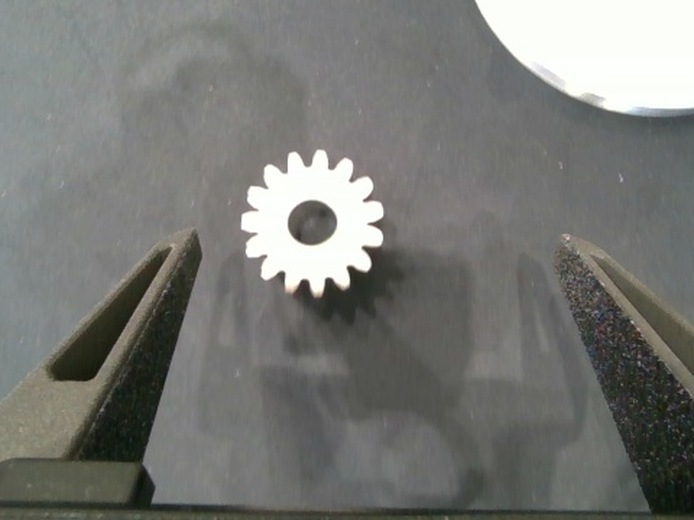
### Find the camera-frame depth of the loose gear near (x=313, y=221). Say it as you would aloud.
One hundred forty-seven millimetres

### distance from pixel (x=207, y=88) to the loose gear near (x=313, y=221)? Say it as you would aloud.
Sixty-seven millimetres

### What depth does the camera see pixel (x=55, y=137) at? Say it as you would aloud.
One hundred sixty-six millimetres

